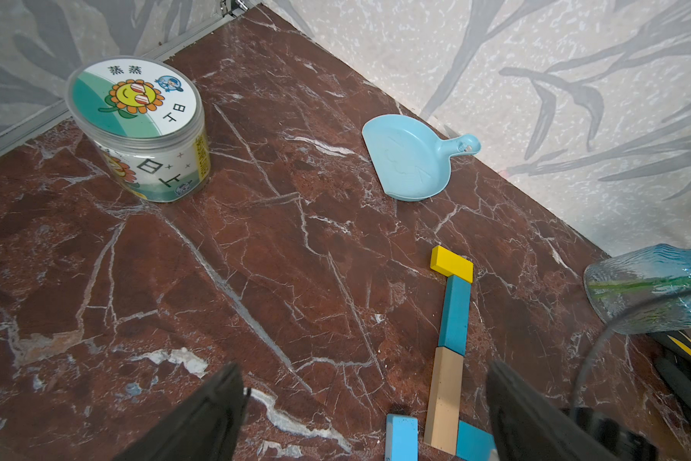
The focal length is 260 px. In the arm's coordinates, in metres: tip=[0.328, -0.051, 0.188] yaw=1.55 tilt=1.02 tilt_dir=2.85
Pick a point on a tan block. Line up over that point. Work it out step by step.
Tan block: pixel (442, 415)
Going straight down, the gripper lands at: (285, 378)
Offset right in the image ≈ 0.163 m
Offset up in the image ≈ -0.032 m
Image right, in the arm's axes = (cos(yaw), sin(yaw)) = (cos(1.55), sin(1.55)) = (0.021, 1.000)
Image up, in the arm's axes = (-sin(yaw), cos(yaw)) = (-1.000, 0.021)
Move = offset right × image right + offset up × image up = 0.163 × (0.021, 1.000) + (-0.032) × (-1.000, 0.021) = (0.035, 0.162) m
Target = tip + move = (0.328, -0.051) + (0.035, 0.162) = (0.363, 0.111) m
Distance to move = √(0.035² + 0.162²) = 0.166 m
Lined up to begin with (within 0.02 m)? 0.166 ≥ 0.02, so no
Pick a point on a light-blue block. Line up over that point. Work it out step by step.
Light-blue block: pixel (401, 429)
Going straight down, the gripper lands at: (285, 378)
Offset right in the image ≈ 0.113 m
Offset up in the image ≈ -0.041 m
Image right, in the arm's axes = (cos(yaw), sin(yaw)) = (cos(1.55), sin(1.55)) = (0.021, 1.000)
Image up, in the arm's axes = (-sin(yaw), cos(yaw)) = (-1.000, 0.021)
Move = offset right × image right + offset up × image up = 0.113 × (0.021, 1.000) + (-0.041) × (-1.000, 0.021) = (0.043, 0.112) m
Target = tip + move = (0.328, -0.051) + (0.043, 0.112) = (0.371, 0.061) m
Distance to move = √(0.043² + 0.112²) = 0.120 m
Lined up to begin with (within 0.02 m)? 0.120 ≥ 0.02, so no
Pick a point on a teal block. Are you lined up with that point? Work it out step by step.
Teal block: pixel (476, 444)
Going straight down, the gripper lands at: (285, 378)
Offset right in the image ≈ 0.201 m
Offset up in the image ≈ -0.057 m
Image right, in the arm's axes = (cos(yaw), sin(yaw)) = (cos(1.55), sin(1.55)) = (0.021, 1.000)
Image up, in the arm's axes = (-sin(yaw), cos(yaw)) = (-1.000, 0.021)
Move = offset right × image right + offset up × image up = 0.201 × (0.021, 1.000) + (-0.057) × (-1.000, 0.021) = (0.061, 0.200) m
Target = tip + move = (0.328, -0.051) + (0.061, 0.200) = (0.389, 0.149) m
Distance to move = √(0.061² + 0.200²) = 0.209 m
Lined up (within 0.02 m)? 0.209 ≥ 0.02, so no
